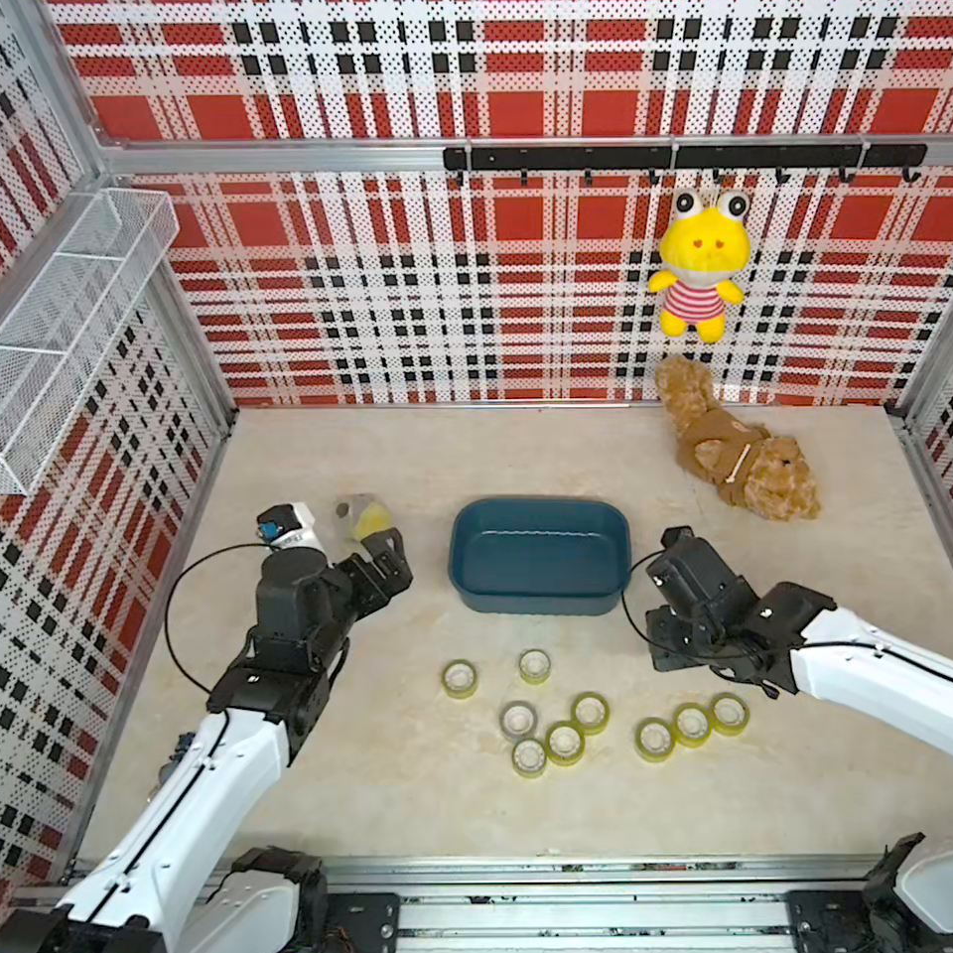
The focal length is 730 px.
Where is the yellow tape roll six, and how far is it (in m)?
(565, 742), 0.879 m
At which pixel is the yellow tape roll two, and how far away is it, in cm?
(534, 666), 93.9 cm
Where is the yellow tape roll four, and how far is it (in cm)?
(590, 712), 90.4 cm
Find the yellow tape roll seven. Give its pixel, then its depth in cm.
(655, 741), 87.7 cm
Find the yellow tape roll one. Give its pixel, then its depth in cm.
(459, 679), 92.4 cm
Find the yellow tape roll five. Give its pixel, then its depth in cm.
(528, 758), 86.9 cm
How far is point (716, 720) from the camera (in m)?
0.883
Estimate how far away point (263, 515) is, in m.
0.732
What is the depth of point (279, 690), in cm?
59.9
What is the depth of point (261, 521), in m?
0.732
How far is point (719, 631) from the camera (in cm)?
64.8
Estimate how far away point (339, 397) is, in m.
1.287
